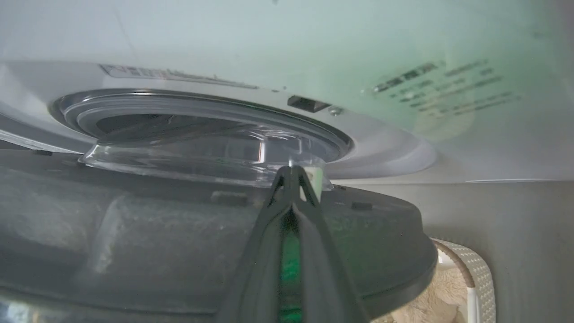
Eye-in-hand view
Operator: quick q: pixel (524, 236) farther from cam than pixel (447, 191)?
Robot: Nope.
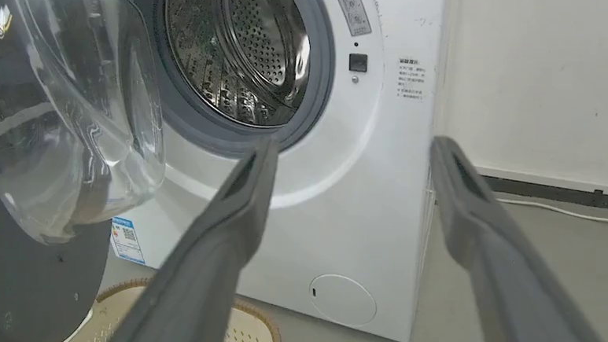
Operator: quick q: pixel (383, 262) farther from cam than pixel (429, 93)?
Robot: Yep.
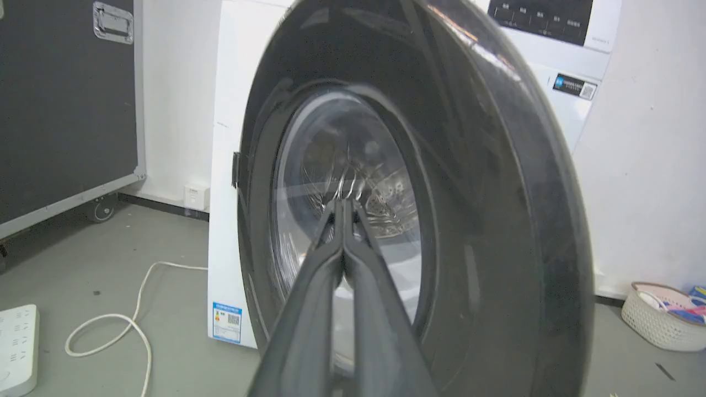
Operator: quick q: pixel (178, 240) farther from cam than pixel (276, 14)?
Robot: Yep.
